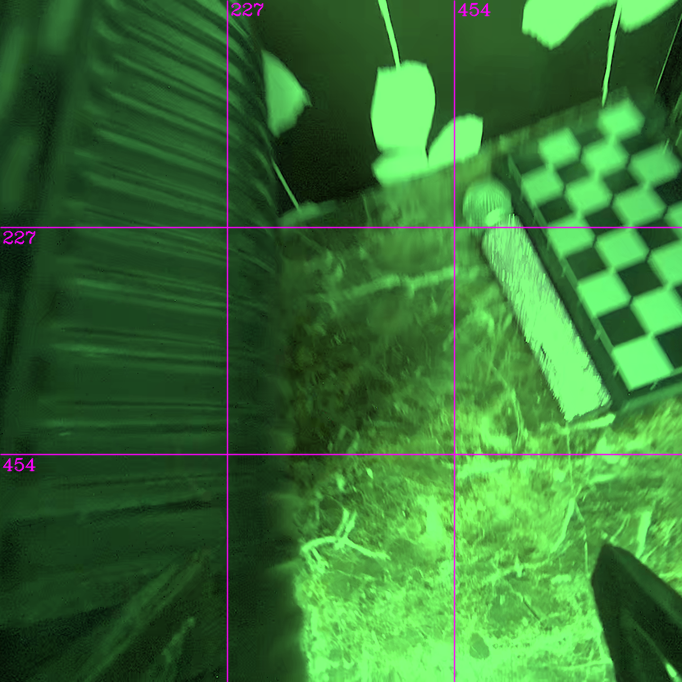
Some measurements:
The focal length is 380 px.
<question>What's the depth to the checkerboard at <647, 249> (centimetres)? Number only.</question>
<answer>33.8</answer>
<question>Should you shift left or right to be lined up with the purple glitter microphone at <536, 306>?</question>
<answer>right</answer>
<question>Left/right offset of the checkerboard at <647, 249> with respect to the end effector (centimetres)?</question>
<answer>22.0 to the right</answer>
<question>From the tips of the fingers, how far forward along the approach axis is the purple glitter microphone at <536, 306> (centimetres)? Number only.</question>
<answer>25.9</answer>
